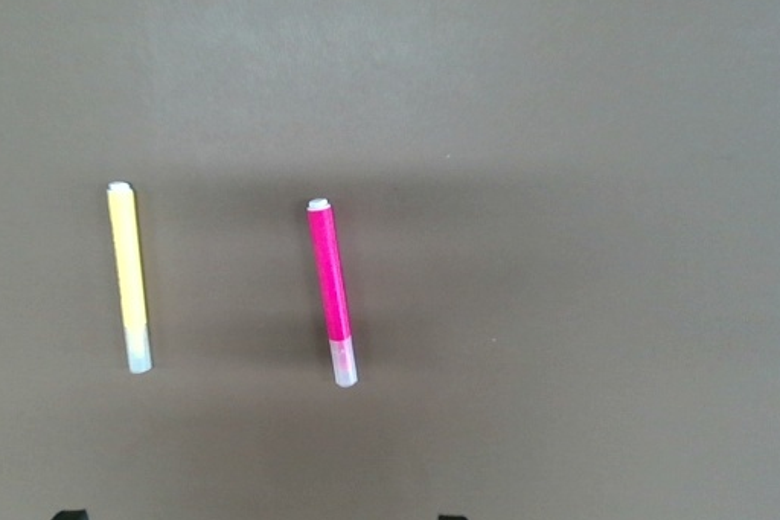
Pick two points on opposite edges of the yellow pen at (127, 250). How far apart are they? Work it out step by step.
Actual span ≈ 13.4 cm
Edge pixels: (120, 181), (140, 372)
Apparent span = sqrt((140 - 120)^2 + (372 - 181)^2) = 192 px
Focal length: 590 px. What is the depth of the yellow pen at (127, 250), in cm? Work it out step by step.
Depth = focal length * actual span / apparent span = 590 * 13.4 / 192 = 41.2 cm
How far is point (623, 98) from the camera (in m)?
0.364
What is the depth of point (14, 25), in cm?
35.7
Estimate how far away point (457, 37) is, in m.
0.355
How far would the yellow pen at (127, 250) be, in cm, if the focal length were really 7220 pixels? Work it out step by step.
Depth = focal length * actual span / apparent span = 7220 * 13.4 / 192 = 503.9 cm
